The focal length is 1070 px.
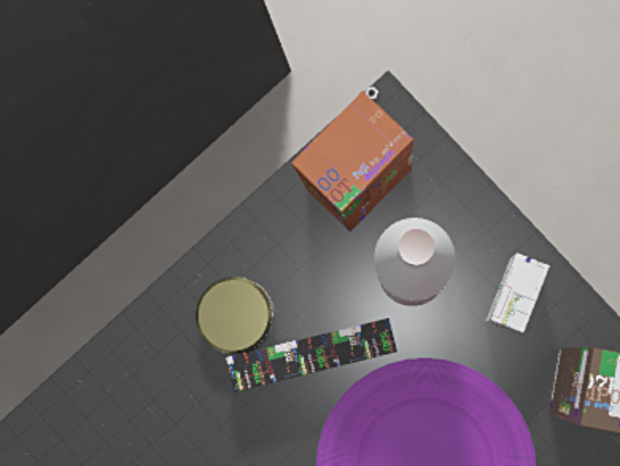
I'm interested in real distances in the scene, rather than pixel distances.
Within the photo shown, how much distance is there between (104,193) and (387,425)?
91.2 cm

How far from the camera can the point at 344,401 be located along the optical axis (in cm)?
116.2

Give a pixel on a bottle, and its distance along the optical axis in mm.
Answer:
(415,256), 888 mm

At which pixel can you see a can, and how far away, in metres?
(234, 315), 1.164 metres

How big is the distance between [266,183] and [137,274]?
0.983m

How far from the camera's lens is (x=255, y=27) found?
5.882ft

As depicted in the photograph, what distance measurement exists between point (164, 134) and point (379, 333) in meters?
0.870

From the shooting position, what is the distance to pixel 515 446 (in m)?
1.144

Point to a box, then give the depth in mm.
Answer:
[609, 390], 957 mm

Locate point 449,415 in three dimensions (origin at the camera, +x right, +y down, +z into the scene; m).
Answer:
(0.152, 0.200, 1.163)

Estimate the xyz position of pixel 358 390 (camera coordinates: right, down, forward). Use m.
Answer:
(0.053, 0.172, 1.162)

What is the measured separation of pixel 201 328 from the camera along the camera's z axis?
1165mm

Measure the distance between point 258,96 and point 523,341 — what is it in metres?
1.086

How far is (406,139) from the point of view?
1025 mm

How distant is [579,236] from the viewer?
6.804 feet

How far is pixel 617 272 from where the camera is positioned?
206.0cm

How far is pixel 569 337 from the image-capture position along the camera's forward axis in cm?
116.5
